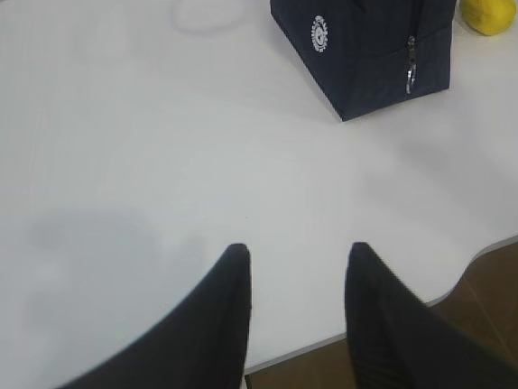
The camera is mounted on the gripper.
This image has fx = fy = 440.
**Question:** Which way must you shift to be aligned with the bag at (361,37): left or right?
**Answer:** That's right.

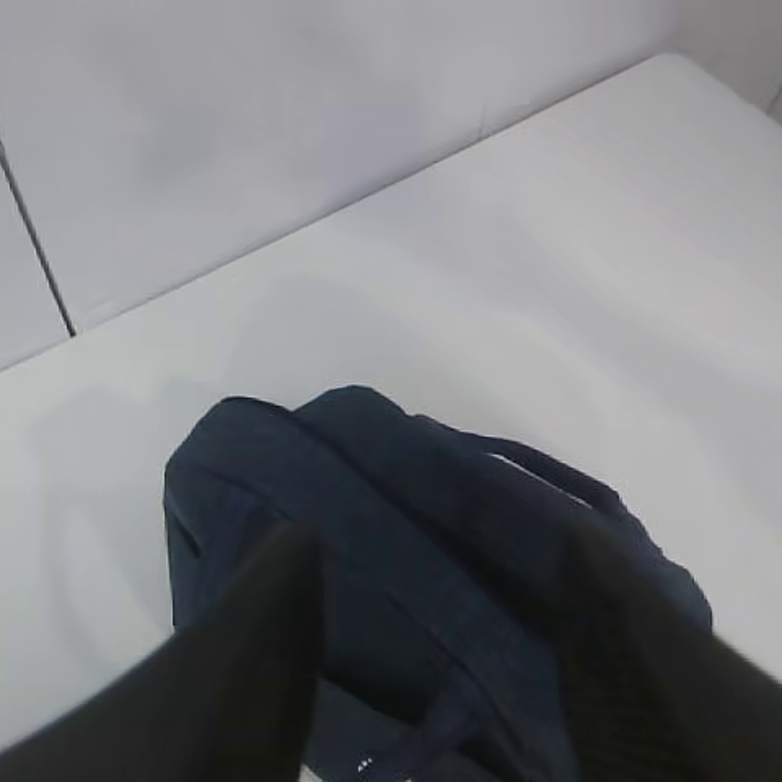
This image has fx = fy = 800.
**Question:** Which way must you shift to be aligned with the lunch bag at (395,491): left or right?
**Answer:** That's left.

